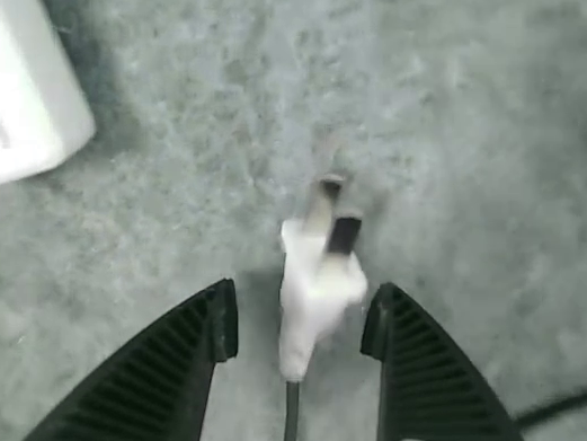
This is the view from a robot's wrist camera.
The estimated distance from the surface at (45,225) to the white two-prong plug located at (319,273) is 65mm.
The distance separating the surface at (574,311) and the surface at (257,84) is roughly 100mm.
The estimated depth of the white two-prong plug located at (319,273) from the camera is 117mm.
